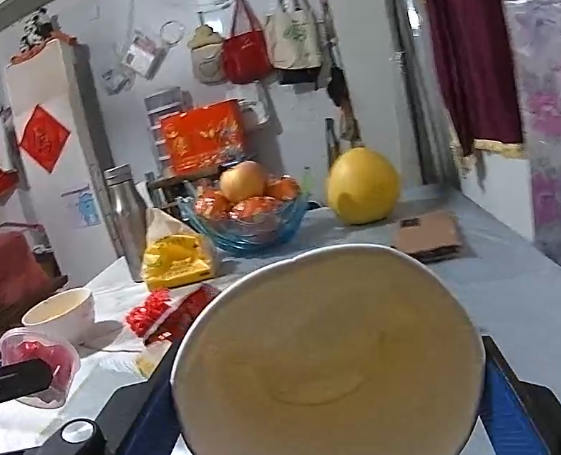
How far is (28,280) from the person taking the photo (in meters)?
1.85

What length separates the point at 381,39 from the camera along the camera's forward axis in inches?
86.04

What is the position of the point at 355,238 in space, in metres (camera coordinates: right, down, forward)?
(0.124, 0.018, 0.721)

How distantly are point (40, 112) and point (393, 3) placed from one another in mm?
2191

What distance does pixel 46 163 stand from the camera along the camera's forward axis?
2.53 m

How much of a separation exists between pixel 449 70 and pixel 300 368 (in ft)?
3.77

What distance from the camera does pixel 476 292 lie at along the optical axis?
16.89 inches

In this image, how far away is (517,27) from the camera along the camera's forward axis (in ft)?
2.04

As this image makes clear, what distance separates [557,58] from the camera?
530 mm

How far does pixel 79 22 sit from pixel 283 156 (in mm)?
1696

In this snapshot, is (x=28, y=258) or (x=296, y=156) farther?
(x=296, y=156)

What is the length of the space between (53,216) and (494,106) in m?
2.69

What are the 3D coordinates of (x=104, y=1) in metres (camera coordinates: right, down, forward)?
(-1.211, -1.478, 2.486)

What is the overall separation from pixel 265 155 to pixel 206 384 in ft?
8.62

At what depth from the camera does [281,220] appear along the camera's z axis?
2.489 feet

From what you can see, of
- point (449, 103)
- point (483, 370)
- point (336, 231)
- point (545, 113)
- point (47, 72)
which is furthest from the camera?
point (47, 72)

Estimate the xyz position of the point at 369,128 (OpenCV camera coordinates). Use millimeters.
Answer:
(496, -564, 2413)

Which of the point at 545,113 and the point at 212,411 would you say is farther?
the point at 545,113

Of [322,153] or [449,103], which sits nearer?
[449,103]

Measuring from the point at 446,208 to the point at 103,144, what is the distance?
248.1cm

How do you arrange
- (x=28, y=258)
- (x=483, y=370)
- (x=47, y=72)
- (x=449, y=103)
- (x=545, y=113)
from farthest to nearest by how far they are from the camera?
(x=47, y=72) > (x=28, y=258) > (x=449, y=103) > (x=545, y=113) > (x=483, y=370)

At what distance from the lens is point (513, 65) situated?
0.69 meters

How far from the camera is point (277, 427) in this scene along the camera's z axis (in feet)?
0.37
